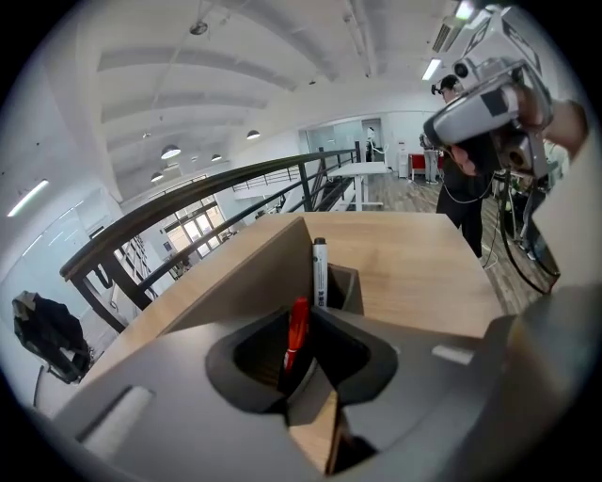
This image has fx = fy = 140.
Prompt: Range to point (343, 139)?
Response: Approximately 4.49 m.

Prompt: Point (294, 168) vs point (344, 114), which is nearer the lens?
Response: Point (344, 114) is closest.

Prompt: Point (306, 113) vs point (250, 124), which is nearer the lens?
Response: Point (306, 113) sits closer.

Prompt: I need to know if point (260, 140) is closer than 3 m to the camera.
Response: no

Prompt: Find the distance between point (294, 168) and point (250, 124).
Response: Close to 2.14 m.

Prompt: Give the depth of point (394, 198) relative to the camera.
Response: Somewhere near 1.97 m.

